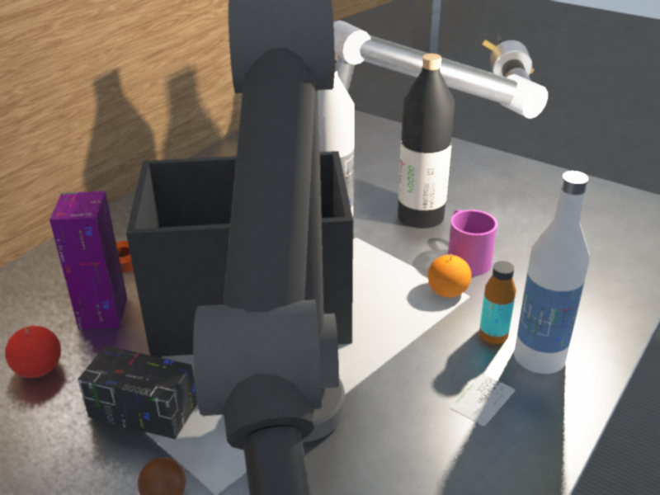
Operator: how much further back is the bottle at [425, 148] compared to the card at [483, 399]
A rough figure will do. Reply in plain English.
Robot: It's 26 cm deeper.
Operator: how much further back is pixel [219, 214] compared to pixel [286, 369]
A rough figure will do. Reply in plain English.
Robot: It's 60 cm deeper.
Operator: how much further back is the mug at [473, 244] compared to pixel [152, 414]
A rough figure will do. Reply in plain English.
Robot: It's 27 cm deeper.
